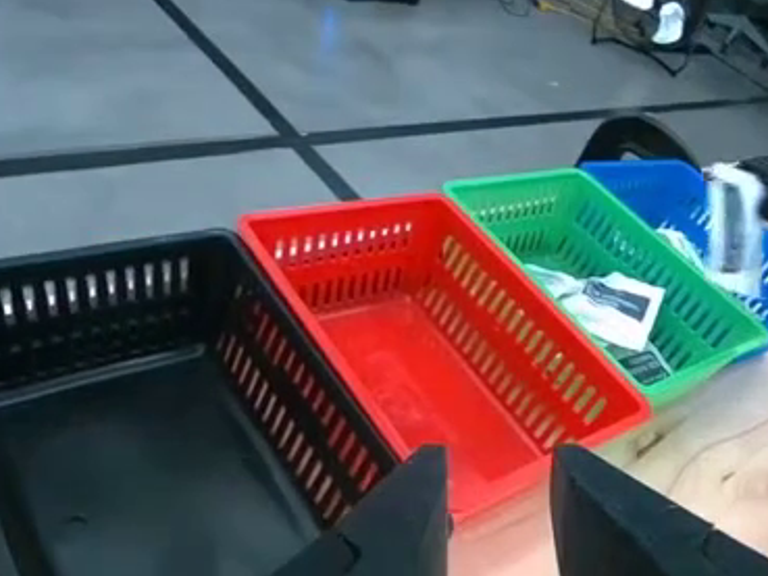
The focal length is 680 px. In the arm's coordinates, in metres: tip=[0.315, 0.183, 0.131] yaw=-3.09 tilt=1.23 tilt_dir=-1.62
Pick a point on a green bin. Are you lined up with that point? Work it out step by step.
Green bin: at (604, 263)
Where the gripper would land if lowered vertically: below the image
Error right in the image ≈ 0.119 m
Error up in the image ≈ 0.275 m
Image right, in the arm's axes = (cos(yaw), sin(yaw)) = (cos(-3.09), sin(-3.09)) = (-0.999, -0.052)
Image up, in the arm's axes = (-sin(yaw), cos(yaw)) = (0.052, -0.999)
Move = error right × image right + error up × image up = 0.119 × (-0.999, -0.052) + 0.275 × (0.052, -0.999) = (-0.105, -0.281) m
Target = tip + move = (0.315, 0.183) + (-0.105, -0.281) = (0.210, -0.098) m
Distance to move = √((-0.105)² + (-0.281)²) = 0.300 m
Lined up (within 0.02 m)? 0.300 ≥ 0.02, so no
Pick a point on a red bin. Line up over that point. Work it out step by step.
Red bin: at (417, 337)
Where the gripper would land if lowered vertically: below the image
Error right in the image ≈ 0.012 m
Error up in the image ≈ 0.195 m
Image right, in the arm's axes = (cos(yaw), sin(yaw)) = (cos(-3.09), sin(-3.09)) = (-0.999, -0.052)
Image up, in the arm's axes = (-sin(yaw), cos(yaw)) = (0.052, -0.999)
Move = error right × image right + error up × image up = 0.012 × (-0.999, -0.052) + 0.195 × (0.052, -0.999) = (-0.002, -0.195) m
Target = tip + move = (0.315, 0.183) + (-0.002, -0.195) = (0.313, -0.012) m
Distance to move = √((-0.002)² + (-0.195)²) = 0.195 m
Lined up before moving (within 0.02 m)? 0.195 ≥ 0.02, so no
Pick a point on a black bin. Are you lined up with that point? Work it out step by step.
Black bin: at (105, 429)
Where the gripper would land if lowered vertically: below the image
Error right in the image ≈ -0.103 m
Error up in the image ≈ 0.100 m
Image right, in the arm's axes = (cos(yaw), sin(yaw)) = (cos(-3.09), sin(-3.09)) = (-0.999, -0.052)
Image up, in the arm's axes = (-sin(yaw), cos(yaw)) = (0.052, -0.999)
Move = error right × image right + error up × image up = -0.103 × (-0.999, -0.052) + 0.100 × (0.052, -0.999) = (0.108, -0.095) m
Target = tip + move = (0.315, 0.183) + (0.108, -0.095) = (0.423, 0.088) m
Distance to move = √(0.108² + (-0.095)²) = 0.144 m
Lined up (within 0.02 m)? 0.144 ≥ 0.02, so no
